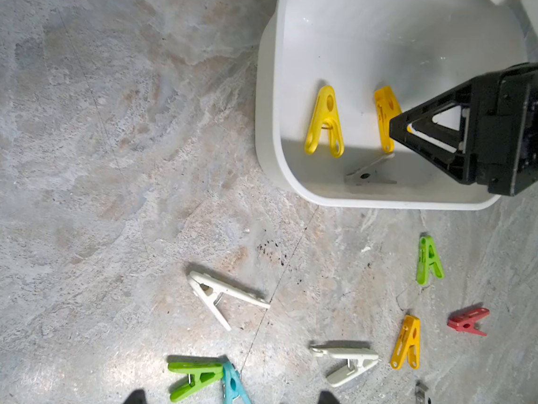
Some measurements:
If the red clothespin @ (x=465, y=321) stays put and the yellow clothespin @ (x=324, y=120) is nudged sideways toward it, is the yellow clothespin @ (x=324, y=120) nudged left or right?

right

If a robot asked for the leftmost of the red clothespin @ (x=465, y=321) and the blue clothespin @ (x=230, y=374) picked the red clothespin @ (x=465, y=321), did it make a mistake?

yes

